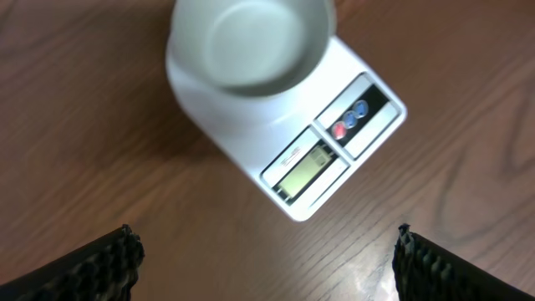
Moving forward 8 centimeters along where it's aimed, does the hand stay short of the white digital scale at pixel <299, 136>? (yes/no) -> yes
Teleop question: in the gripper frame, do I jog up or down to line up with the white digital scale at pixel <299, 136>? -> down
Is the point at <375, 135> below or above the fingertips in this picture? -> above
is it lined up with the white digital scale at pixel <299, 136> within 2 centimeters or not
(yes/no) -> no
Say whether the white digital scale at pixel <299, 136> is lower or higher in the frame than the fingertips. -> higher
